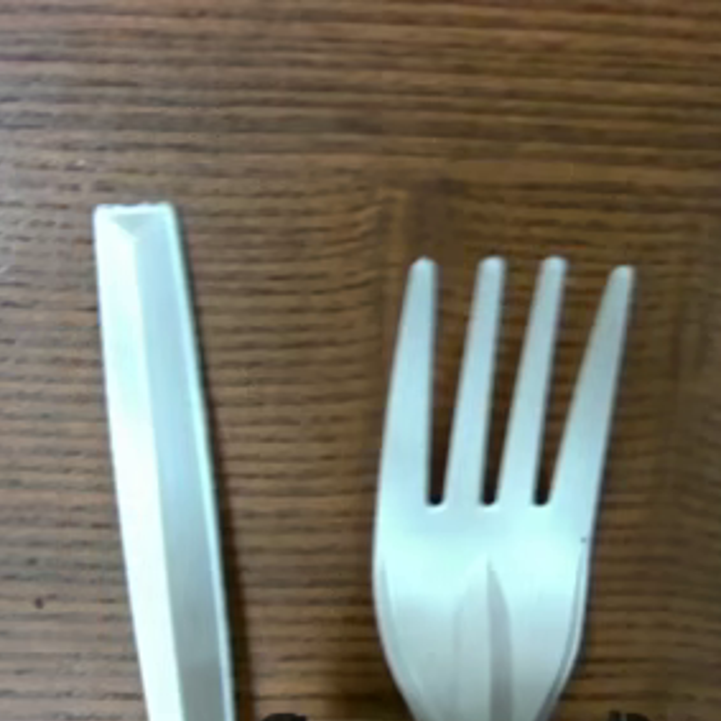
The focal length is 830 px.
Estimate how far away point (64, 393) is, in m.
0.097
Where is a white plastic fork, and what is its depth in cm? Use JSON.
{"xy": [477, 561], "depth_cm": 10.2}
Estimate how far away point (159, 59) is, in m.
0.090
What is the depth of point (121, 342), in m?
0.095
